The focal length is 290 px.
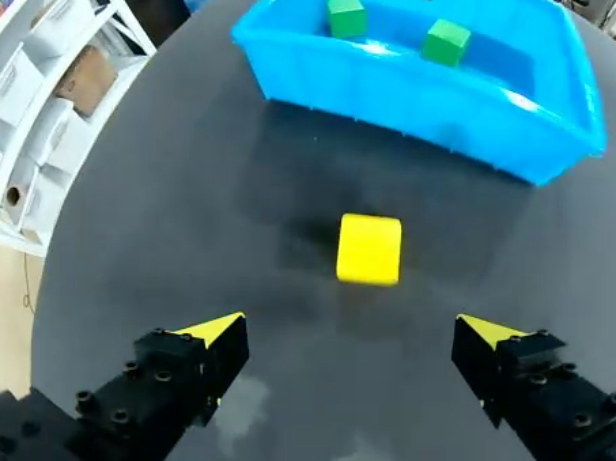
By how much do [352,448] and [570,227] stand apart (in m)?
0.22

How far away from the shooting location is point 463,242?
0.16 metres

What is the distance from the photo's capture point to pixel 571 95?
0.11 meters

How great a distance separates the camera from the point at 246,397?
0.521ft

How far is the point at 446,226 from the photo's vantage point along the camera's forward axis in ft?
0.54

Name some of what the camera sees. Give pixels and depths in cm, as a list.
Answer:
- loose yellow cube (370, 249): 13.7 cm

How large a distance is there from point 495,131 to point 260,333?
0.604ft

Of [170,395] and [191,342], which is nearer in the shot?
[170,395]

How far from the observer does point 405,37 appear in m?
0.20

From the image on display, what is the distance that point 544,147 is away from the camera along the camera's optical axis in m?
0.12

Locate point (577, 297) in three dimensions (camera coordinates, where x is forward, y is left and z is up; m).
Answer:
(0.135, -0.192, -0.054)

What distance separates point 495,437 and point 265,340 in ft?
0.56

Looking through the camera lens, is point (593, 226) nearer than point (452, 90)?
No

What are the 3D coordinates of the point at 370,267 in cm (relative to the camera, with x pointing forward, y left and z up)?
(13.6, -3.0, -1.8)

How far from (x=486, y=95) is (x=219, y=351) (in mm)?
158

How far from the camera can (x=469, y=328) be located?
8.9 cm

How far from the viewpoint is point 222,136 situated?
207 mm
